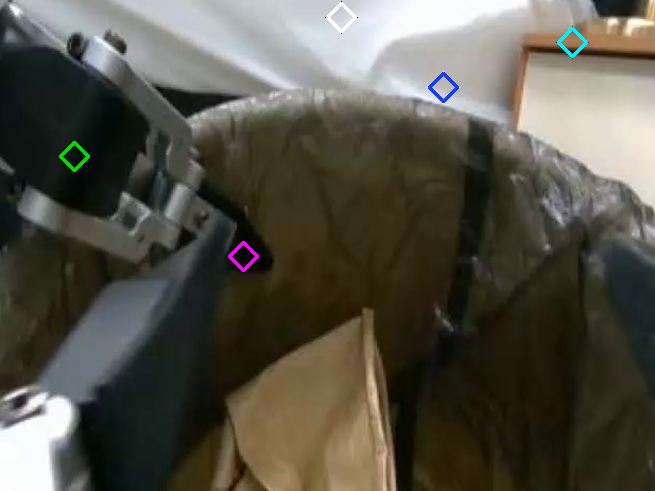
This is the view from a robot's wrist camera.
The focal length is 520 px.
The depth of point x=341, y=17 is 23 inches.
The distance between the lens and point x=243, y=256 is 9 inches.
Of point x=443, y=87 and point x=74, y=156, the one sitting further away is point x=443, y=87.
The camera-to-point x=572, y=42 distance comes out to 26 inches.
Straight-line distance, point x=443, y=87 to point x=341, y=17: 7 inches.
